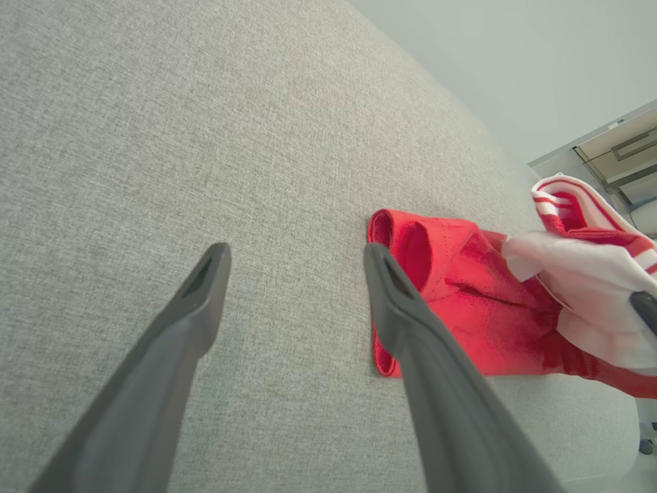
What's the z-distance of point (570, 81) from the camera (meters)? Number only. -> 0.745
What depth does the camera see point (85, 54) at (meters)? Number only. -> 0.130
Could you work out the distance between point (635, 174) and point (612, 104) (meters)? Number only. -> 3.172
Which object lies further away from the lens, point (215, 425) or point (612, 104)? -> point (612, 104)
Is point (338, 22) less than 0.7 m away from where the picture was taken? Return a boolean. -> true
Can you tell how far point (248, 105) is from the camera (meters)? Number only. -> 0.179
How far is point (570, 81) to point (248, 105) (meters)? Number only. -> 0.840
Find the distance between point (85, 54) and point (338, 22). Give it in meters. Number only. -> 0.229
